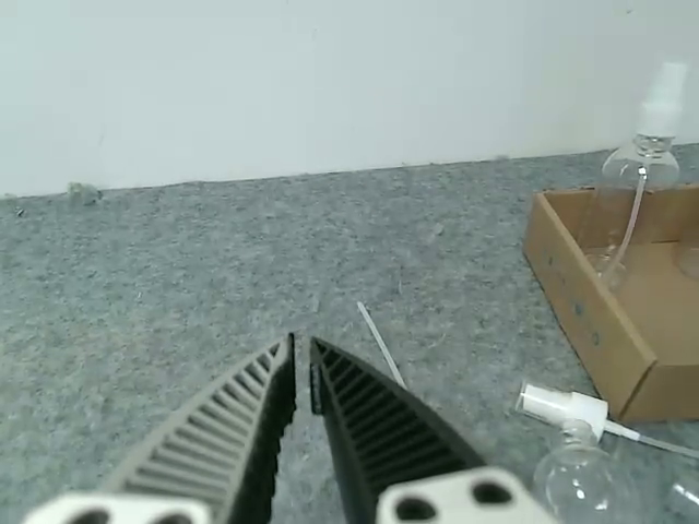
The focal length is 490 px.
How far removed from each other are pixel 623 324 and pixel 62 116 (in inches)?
23.24

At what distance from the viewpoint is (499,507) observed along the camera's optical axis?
0.07m

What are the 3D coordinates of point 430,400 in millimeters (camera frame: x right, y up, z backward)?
(58, -94, -347)

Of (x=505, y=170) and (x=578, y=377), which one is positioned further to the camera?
(x=505, y=170)

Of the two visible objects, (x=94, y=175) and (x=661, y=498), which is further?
(x=94, y=175)

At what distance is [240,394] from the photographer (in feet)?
0.34

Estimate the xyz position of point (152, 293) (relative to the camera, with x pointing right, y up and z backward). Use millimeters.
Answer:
(-174, -24, -440)

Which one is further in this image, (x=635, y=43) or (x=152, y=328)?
(x=635, y=43)

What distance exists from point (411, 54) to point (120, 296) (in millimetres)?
393

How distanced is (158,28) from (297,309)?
13.23 inches

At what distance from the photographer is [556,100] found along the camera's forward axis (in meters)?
0.59

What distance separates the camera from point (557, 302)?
0.39 m

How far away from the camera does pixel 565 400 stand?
0.32 m

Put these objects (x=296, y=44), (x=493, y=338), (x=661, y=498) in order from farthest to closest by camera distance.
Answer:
(x=296, y=44) → (x=493, y=338) → (x=661, y=498)

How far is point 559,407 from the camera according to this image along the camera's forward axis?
31.4 cm

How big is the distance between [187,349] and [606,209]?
35.6 cm

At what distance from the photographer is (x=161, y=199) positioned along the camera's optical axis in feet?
1.84

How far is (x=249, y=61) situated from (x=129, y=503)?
539mm

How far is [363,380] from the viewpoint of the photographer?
4.46 inches

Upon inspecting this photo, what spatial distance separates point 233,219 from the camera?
0.52 metres

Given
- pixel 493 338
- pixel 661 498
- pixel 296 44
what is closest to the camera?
pixel 661 498

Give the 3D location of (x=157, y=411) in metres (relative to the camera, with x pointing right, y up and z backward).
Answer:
(-0.133, -0.102, -0.346)

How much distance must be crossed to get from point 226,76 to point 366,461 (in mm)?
538
